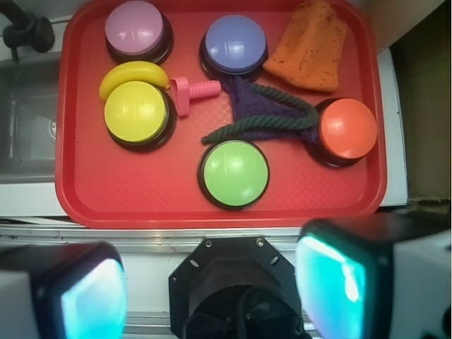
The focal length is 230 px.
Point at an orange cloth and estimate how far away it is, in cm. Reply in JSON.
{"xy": [309, 46], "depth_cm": 26.3}
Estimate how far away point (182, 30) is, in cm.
30.8
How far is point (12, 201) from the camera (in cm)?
30.8
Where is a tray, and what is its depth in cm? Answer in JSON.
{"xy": [78, 205], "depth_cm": 29.8}
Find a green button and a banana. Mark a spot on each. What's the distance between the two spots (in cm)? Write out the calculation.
Green button: pixel (234, 174), depth: about 26.4 cm
Banana: pixel (135, 73), depth: about 27.5 cm
Difference across the image: about 16.8 cm
Depth difference = 27.5 - 26.4 = 1.1 cm
Straight-line distance = sqrt(difference across the image^2 + depth difference^2) = sqrt(16.8^2 + 1.1^2) = 16.8 cm
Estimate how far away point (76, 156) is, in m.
0.30
